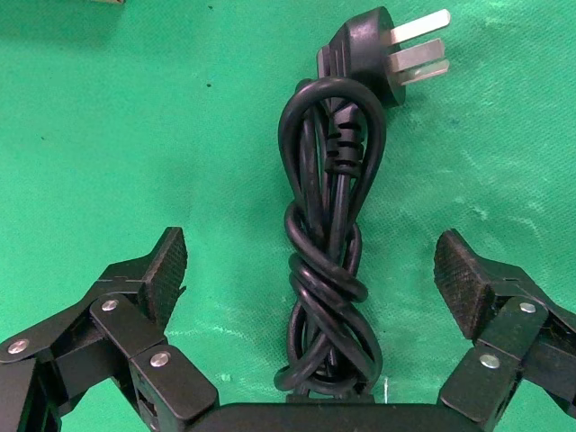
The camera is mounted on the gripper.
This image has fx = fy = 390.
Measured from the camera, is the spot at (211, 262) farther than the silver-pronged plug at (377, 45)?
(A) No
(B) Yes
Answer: B
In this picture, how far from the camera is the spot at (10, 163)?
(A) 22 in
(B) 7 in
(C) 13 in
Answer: B
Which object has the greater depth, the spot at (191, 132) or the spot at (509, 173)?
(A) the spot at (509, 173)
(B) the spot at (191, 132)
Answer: B
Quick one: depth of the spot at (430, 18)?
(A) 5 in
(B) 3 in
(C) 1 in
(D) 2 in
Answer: A
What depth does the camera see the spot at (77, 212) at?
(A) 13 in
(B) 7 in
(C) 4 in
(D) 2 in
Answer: B
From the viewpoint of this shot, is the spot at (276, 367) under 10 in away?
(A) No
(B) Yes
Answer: B
